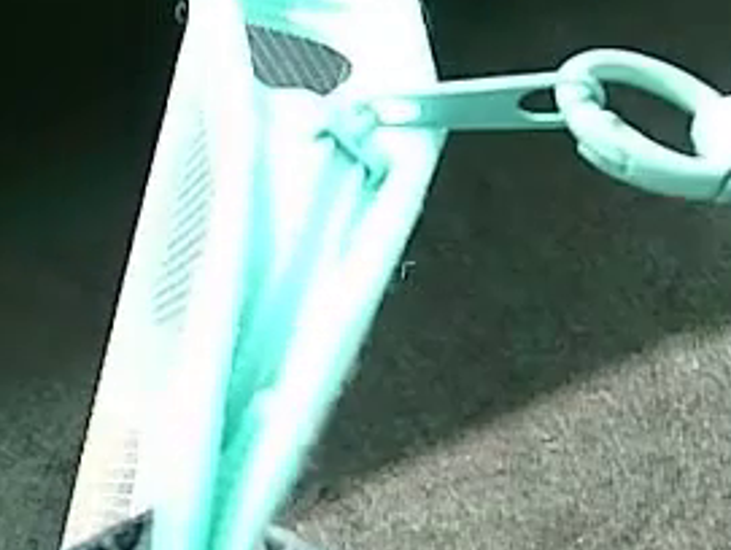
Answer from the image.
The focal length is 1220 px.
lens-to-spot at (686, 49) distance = 42.2 centimeters
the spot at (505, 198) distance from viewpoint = 38.8 centimeters
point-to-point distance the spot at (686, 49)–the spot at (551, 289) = 10.8 centimeters
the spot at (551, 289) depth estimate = 36.9 centimeters
